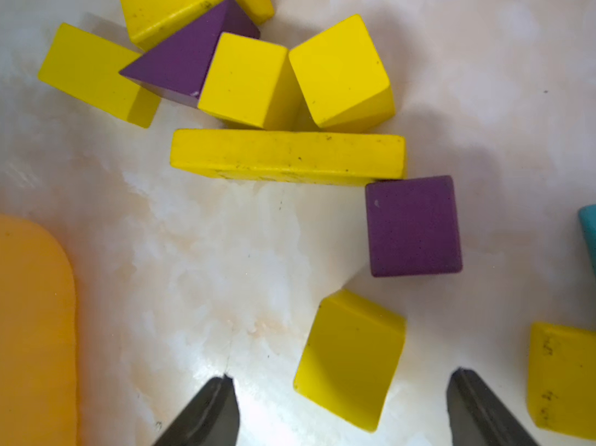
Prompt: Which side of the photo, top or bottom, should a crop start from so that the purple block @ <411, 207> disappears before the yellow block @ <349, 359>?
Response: top

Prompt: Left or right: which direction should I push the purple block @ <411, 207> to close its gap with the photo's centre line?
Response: left

